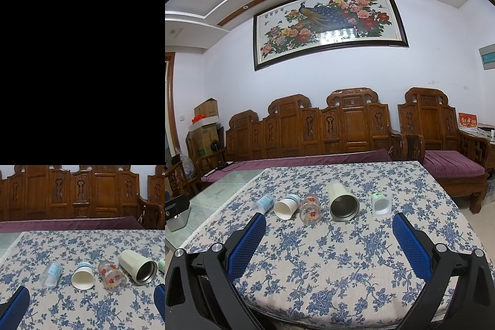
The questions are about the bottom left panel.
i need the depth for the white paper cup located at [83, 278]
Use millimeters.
approximately 472 mm
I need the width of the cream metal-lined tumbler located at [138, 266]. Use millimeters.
approximately 78 mm
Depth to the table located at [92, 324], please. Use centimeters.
approximately 35.9 cm
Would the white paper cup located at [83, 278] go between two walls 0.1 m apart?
yes
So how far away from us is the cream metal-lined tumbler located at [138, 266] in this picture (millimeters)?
approximately 467 mm
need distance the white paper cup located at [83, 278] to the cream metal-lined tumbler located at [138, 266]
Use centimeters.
approximately 17.3 cm
